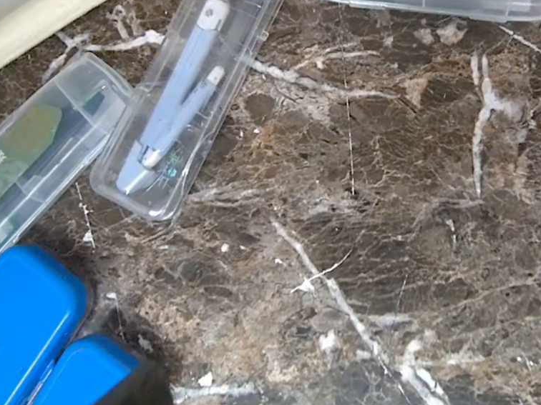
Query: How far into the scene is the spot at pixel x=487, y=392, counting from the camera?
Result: About 22.3 centimeters.
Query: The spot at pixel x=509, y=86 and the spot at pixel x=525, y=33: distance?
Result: About 2.9 centimeters.
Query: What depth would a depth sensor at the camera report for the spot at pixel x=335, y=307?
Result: About 24.7 centimeters.
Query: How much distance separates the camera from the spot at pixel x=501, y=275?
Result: About 22.2 centimeters.
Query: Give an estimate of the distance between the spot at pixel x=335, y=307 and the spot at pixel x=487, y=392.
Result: About 8.1 centimeters.
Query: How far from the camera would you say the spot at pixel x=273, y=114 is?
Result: About 26.3 centimeters.
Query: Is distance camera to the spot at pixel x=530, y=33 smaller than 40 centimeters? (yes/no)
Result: Yes.
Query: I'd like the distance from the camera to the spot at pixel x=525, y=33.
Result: About 22.1 centimeters.
